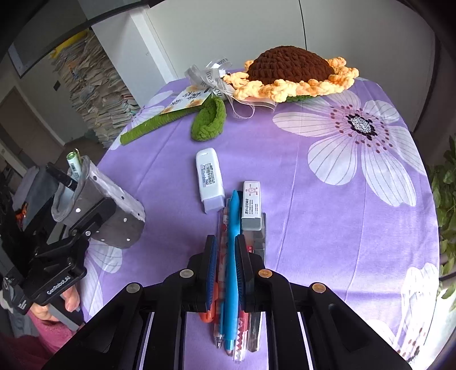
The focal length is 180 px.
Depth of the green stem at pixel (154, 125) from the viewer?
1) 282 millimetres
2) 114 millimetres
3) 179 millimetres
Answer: 1
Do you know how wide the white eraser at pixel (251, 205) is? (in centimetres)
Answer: 1.6 centimetres
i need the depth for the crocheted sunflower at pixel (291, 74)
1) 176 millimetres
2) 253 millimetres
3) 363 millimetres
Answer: 1
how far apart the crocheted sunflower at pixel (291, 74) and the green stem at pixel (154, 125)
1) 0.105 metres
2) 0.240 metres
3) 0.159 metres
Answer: 2
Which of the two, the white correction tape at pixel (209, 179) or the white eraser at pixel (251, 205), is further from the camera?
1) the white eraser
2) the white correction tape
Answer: 2
